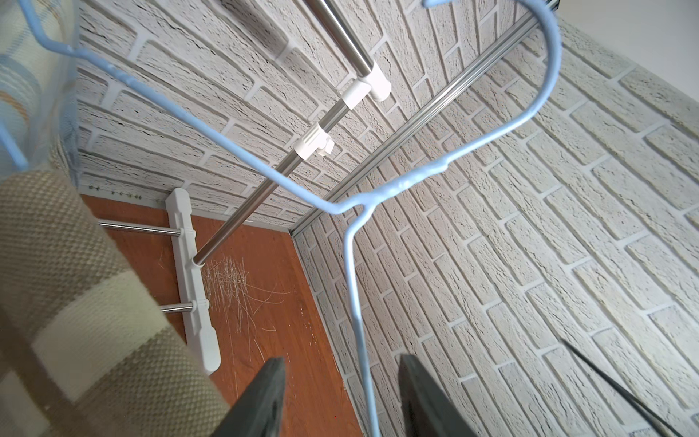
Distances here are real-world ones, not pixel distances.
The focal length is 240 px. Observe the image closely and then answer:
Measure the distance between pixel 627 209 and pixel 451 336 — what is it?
431mm

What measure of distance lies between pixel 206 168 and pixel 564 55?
86.6cm

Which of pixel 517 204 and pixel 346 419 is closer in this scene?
pixel 517 204

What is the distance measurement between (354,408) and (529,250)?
1.961 feet

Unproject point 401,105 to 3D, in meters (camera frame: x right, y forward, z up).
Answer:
(0.156, 0.670, 0.306)

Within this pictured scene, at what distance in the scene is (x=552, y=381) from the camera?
507 millimetres

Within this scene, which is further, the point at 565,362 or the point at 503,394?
the point at 503,394

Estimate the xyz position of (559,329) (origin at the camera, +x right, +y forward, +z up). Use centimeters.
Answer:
(44.9, 51.1, -20.4)

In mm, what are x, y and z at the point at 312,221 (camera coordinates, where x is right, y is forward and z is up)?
(-115, 907, 12)

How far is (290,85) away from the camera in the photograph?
0.49 meters

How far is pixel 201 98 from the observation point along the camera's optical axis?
44.4cm

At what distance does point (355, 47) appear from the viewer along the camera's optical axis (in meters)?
0.27

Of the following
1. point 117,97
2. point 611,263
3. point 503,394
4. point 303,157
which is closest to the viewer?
point 303,157

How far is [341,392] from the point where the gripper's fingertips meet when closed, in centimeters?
68.3

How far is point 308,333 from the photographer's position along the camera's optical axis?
689 mm

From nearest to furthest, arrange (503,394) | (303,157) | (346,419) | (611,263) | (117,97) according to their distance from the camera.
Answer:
(303,157) → (117,97) → (611,263) → (503,394) → (346,419)

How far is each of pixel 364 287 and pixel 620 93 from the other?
0.72 m

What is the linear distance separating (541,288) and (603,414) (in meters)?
0.23

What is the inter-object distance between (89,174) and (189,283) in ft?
0.88

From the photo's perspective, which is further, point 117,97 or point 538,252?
point 538,252

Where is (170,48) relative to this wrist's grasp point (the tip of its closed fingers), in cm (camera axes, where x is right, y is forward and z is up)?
(-26.2, 27.6, 30.2)

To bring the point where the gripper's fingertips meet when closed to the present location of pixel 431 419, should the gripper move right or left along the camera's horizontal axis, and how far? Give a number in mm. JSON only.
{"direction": "right", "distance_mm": 22}

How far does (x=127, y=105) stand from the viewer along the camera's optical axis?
1.336ft

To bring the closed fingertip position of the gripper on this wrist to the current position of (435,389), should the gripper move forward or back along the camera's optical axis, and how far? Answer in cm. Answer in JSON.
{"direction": "back", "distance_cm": 2.2}

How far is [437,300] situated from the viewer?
64.5 centimetres

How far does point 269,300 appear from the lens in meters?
0.65

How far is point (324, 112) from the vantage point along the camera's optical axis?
0.58 m
